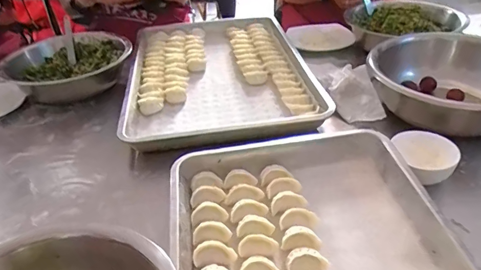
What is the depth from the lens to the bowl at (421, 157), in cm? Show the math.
Opposite edges: (404, 131), (441, 182)
Real size parallel to the image plane ≈ 9.7 cm
Apparent size = √((441 − 404)² + (182 − 131)²) = 63 px
Focal length ≈ 400 px
Depth = focal length × real size / apparent size = 400 × 9.7 / 63 = 61.6 cm
